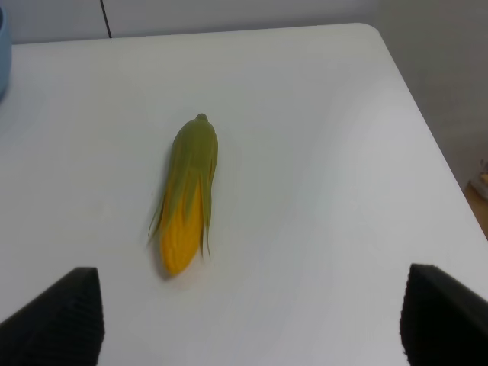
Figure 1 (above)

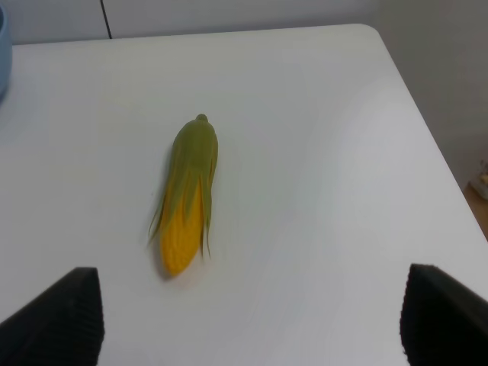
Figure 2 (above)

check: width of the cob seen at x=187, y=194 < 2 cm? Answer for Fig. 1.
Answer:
nope
